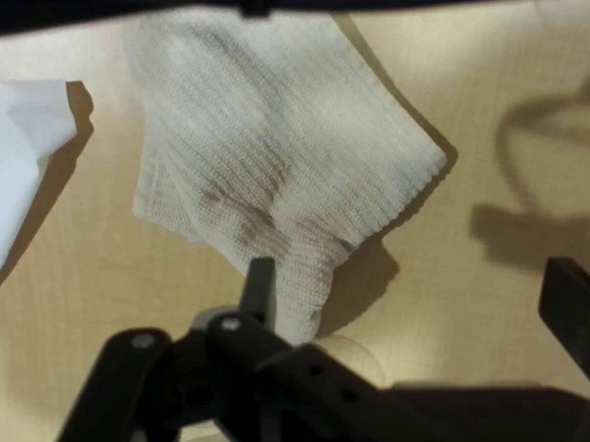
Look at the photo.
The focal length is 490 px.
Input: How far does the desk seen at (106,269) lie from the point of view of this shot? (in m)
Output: 0.343 m.
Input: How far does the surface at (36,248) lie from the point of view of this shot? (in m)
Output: 0.342 m.
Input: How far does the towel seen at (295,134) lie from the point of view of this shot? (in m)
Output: 0.284 m.
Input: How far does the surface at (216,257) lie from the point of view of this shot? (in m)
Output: 0.336 m.
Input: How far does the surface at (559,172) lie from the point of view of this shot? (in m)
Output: 0.305 m.
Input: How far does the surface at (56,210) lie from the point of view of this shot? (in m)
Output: 0.333 m.
